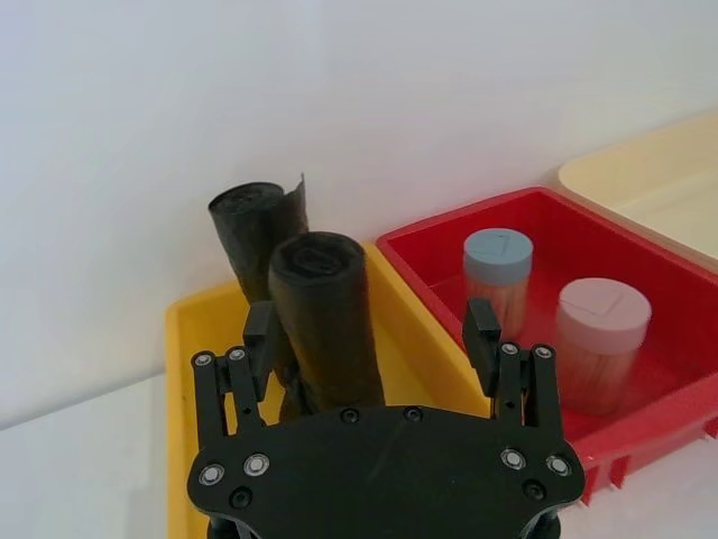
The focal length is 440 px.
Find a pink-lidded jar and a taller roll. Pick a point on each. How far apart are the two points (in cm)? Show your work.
Pink-lidded jar: pixel (604, 314), depth ≈ 26.1 cm
Taller roll: pixel (318, 272), depth ≈ 19.9 cm
Offset across the image ≈ 16.6 cm
Depth offset = 26.1 - 19.9 = 6.2 cm
Distance = sqrt(offset across the image^2 + depth offset^2) = sqrt(16.6^2 + 6.2^2) = 17.7 cm
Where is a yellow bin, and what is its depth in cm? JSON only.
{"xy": [427, 371], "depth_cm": 31.3}
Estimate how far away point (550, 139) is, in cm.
43.3
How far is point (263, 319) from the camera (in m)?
0.160
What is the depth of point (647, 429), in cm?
21.6
